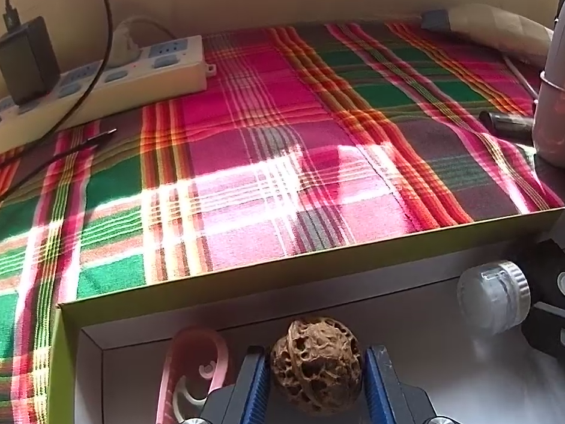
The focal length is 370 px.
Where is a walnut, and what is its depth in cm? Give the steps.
Location: (317, 370)
Edge pixels: (271, 370), (360, 362)
Apparent size = √((360 − 271)² + (370 − 362)²) = 89 px
Actual size ≈ 2.7 cm
Depth = focal length × actual size / apparent size = 370 × 2.7 / 89 = 11.2 cm
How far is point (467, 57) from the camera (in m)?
0.321
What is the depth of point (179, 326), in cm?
12.4
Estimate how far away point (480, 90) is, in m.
0.274
